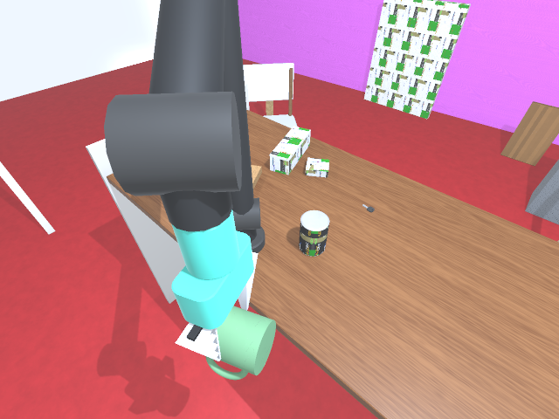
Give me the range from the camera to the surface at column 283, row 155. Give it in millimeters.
Looks like 1028 mm.
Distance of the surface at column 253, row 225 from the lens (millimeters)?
I'd estimate 733 mm.
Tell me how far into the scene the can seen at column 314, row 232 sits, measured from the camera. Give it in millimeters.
It's roughly 731 mm from the lens.
